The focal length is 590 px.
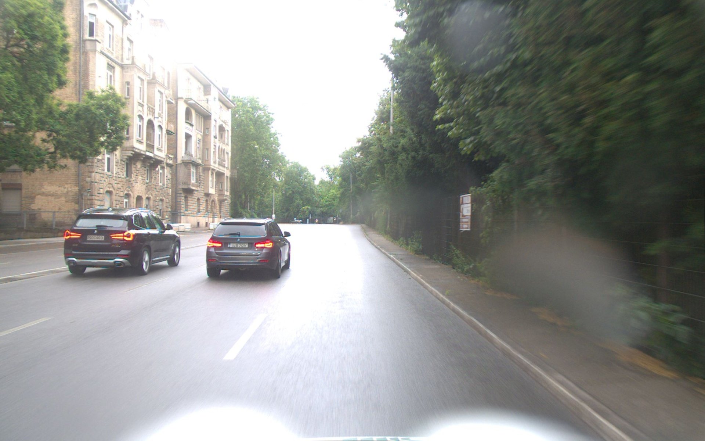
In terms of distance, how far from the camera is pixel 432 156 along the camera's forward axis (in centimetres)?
1852

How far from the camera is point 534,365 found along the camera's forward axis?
589cm

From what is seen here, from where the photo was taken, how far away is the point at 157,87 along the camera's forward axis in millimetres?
57594

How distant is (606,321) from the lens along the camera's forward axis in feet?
22.9

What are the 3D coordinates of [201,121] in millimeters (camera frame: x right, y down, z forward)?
(-20712, -12014, 78354)

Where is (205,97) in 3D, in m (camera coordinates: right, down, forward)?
(-20.42, -15.24, 79.35)

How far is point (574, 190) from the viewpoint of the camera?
6.22m

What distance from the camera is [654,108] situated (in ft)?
13.5

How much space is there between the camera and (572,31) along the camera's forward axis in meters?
5.01

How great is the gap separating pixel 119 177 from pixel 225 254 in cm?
4179

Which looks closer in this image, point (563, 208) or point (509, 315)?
point (563, 208)

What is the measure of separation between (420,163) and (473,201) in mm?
4951

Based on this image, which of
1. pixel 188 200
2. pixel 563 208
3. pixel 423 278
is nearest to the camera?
pixel 563 208

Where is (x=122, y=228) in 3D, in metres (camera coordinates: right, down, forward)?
(-5.60, 0.25, 14.08)

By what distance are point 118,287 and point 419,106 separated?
28.6ft

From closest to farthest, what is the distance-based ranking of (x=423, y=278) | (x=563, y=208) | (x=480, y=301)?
(x=563, y=208), (x=480, y=301), (x=423, y=278)

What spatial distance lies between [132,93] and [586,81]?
52823 millimetres

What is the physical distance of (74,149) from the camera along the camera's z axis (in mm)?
33891

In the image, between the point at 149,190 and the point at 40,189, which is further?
the point at 149,190

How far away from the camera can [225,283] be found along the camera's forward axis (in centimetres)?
1357

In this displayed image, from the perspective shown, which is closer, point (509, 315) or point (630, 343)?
point (630, 343)

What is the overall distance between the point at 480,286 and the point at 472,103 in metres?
4.15

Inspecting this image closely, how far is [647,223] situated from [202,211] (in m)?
76.1
